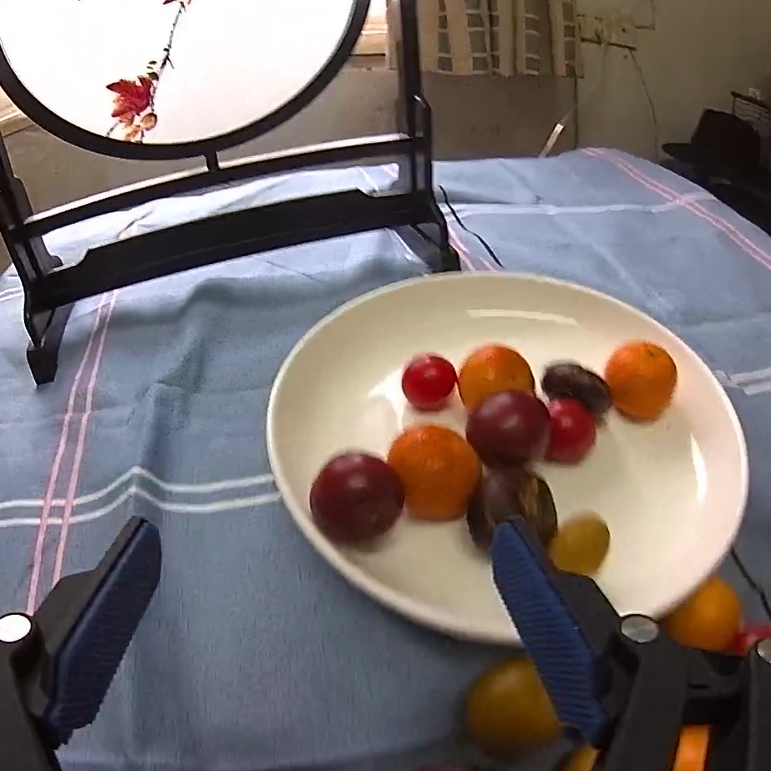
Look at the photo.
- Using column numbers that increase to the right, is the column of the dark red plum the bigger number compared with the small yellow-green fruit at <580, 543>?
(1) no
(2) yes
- (1) no
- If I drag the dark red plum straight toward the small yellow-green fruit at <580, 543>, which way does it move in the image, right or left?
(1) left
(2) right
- (2) right
